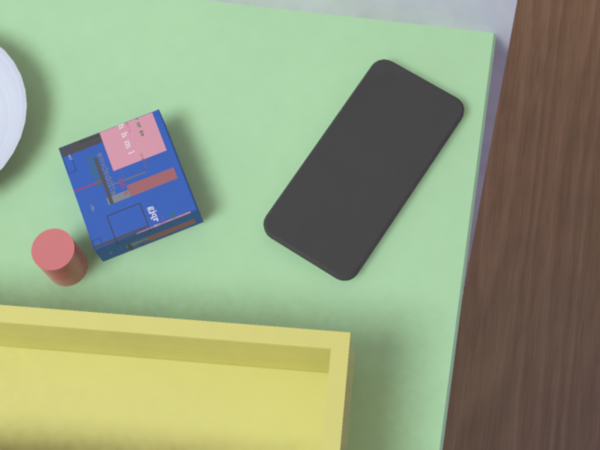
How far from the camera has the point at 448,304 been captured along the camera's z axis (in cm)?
81.0

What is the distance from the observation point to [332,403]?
28.30 inches

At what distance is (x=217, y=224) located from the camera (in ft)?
2.756

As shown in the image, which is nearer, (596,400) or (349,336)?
(349,336)

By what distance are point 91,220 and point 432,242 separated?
0.227 m

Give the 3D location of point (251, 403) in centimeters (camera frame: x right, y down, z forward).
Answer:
(-3.1, 11.5, 79.5)

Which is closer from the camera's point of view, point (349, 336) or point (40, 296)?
point (349, 336)

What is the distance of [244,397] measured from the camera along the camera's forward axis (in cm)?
79.7

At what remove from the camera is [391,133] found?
843 millimetres

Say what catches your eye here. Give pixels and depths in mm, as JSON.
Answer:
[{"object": "box", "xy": [130, 185], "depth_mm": 825}]

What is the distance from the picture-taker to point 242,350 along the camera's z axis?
75.9cm

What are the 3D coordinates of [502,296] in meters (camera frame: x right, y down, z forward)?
(0.247, 0.087, 1.502)

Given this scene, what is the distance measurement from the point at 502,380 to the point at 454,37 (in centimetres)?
68.9

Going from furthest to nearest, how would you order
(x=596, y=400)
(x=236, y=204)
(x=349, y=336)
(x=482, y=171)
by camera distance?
(x=596, y=400)
(x=482, y=171)
(x=236, y=204)
(x=349, y=336)

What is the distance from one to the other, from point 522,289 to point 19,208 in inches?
31.62

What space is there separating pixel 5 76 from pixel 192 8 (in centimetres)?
14.2

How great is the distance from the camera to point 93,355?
81.4 cm

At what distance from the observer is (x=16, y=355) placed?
818 mm
